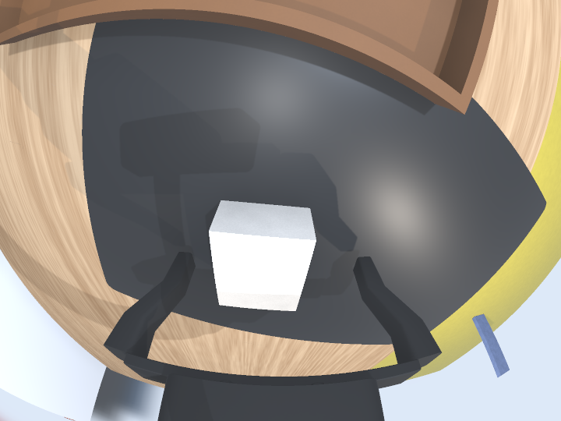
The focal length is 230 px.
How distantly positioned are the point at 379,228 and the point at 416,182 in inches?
1.50

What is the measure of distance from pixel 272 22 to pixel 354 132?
2.59 inches

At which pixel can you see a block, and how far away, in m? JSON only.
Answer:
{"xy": [261, 254], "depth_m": 0.113}

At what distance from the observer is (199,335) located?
0.232 metres

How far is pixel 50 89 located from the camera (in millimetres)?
80

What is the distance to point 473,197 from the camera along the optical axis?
0.127 m

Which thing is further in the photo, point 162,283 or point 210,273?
point 210,273

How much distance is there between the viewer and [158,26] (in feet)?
0.242

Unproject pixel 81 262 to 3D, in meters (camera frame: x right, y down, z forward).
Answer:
(-0.204, 0.053, 0.168)

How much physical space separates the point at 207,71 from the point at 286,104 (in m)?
0.041

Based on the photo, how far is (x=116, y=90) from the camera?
0.089 m

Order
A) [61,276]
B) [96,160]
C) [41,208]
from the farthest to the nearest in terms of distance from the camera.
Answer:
[61,276]
[41,208]
[96,160]

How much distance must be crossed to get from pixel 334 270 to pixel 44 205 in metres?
0.262

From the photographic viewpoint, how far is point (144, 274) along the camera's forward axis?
0.169m

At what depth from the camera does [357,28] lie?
75mm

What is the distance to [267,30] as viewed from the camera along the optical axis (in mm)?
77

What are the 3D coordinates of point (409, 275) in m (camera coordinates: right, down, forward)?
(0.111, 0.056, 0.170)

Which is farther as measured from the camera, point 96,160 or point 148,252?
point 148,252
